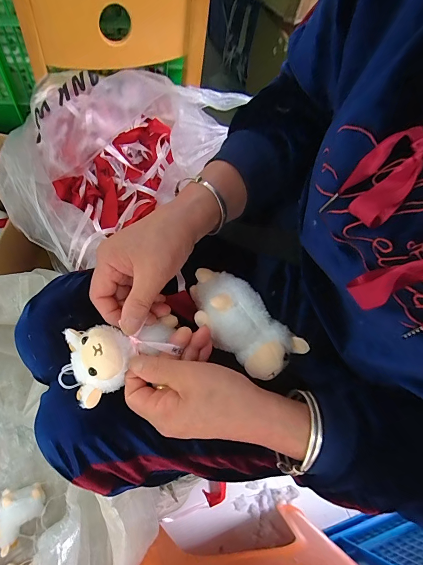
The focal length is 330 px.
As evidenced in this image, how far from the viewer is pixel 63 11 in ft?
1.63

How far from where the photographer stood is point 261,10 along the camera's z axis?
0.89m

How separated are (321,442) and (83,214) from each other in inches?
18.38

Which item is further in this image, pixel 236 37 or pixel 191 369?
pixel 236 37

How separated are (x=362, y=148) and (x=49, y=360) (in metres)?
0.32

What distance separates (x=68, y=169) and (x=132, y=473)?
18.79 inches

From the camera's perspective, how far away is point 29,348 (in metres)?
0.32

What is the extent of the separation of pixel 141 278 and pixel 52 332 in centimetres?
11.5

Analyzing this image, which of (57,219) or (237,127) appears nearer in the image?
(237,127)

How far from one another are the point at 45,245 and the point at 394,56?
531 mm

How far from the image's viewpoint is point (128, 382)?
0.28m

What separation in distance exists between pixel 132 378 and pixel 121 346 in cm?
3.1

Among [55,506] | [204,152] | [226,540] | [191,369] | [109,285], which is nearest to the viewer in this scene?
[191,369]

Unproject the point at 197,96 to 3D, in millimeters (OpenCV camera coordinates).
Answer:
(-32, -283, 553)

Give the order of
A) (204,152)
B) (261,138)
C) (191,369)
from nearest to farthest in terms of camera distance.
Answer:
1. (191,369)
2. (261,138)
3. (204,152)

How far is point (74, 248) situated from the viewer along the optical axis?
518mm

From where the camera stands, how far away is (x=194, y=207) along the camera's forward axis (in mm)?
308

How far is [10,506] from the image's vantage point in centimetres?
53.9

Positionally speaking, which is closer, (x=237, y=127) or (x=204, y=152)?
(x=237, y=127)

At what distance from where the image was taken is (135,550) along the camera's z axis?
43.8cm

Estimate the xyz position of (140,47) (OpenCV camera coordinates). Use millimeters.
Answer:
(-126, -377, 571)

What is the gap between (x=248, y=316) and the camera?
1.065ft

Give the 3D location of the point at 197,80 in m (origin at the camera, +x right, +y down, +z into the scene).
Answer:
(-0.036, -0.350, 0.633)
